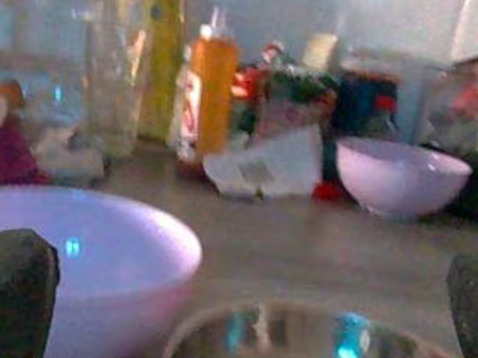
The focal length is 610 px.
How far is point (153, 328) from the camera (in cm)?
27.3
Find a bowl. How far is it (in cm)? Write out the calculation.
Location: (372, 176)
Edge pixels: (338, 169), (457, 193)
Size in the image = √((457 - 338)² + (193 - 169)²) = 121 px
True size ≈ 12.2 cm
Depth = focal length · true size / size in the image = 610 · 12.2 / 121 = 61.5 cm
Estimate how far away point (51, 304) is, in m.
0.099
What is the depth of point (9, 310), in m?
0.079
